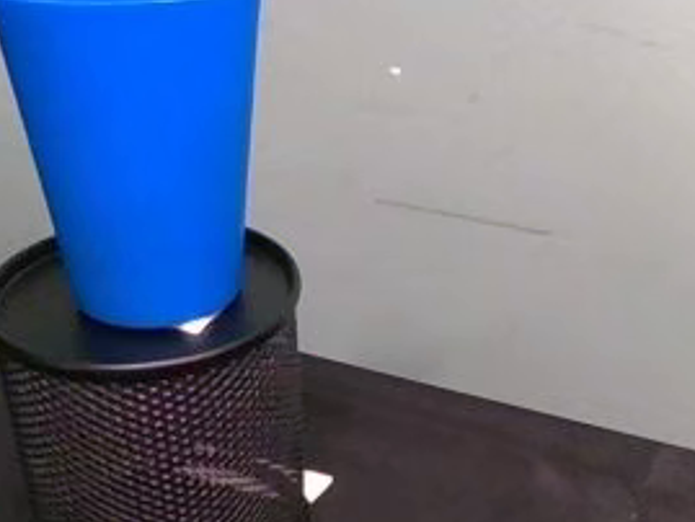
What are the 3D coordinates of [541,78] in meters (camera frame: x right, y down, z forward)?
(0.117, -0.108, 0.617)

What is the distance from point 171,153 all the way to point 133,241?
0.081 ft

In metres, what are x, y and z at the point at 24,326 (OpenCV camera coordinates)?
(-0.081, 0.017, 0.259)

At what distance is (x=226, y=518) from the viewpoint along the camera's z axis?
272 mm

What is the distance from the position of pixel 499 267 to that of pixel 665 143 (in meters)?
0.141

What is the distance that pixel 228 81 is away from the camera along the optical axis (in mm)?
238

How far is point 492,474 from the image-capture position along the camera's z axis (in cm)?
35.8

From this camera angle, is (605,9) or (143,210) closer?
(143,210)

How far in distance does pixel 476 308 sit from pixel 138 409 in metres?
0.480

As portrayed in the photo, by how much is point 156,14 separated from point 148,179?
38 millimetres

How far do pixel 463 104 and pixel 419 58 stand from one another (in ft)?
0.130

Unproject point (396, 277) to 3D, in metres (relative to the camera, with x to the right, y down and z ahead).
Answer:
(0.035, 0.013, 0.725)

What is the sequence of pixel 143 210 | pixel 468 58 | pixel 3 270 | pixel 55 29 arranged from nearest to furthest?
pixel 55 29 < pixel 143 210 < pixel 3 270 < pixel 468 58

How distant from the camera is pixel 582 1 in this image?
0.588 meters

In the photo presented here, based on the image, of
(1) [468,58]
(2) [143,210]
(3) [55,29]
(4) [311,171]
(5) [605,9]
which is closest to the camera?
(3) [55,29]

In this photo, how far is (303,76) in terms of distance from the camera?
69.1cm

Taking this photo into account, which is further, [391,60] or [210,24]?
[391,60]

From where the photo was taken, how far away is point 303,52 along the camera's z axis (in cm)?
68.4

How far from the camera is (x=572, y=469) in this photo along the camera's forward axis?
1.181 ft

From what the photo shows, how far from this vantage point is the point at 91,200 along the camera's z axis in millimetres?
242

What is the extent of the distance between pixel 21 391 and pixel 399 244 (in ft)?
1.544

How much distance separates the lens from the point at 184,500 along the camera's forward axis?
10.33 inches

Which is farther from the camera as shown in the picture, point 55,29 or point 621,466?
point 621,466
